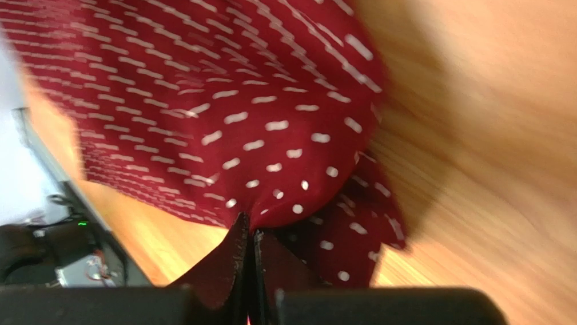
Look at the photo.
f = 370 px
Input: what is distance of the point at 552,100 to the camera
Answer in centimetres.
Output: About 12.4 cm.
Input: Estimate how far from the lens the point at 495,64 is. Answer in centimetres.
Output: 13.1 cm from the camera.
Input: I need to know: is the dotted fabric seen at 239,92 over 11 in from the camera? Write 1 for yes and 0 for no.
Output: 0
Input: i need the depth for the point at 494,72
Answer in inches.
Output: Around 5.2 in.
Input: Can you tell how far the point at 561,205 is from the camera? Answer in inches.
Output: Its depth is about 5.2 in.
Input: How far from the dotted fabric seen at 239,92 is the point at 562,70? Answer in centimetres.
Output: roughly 11.1 cm
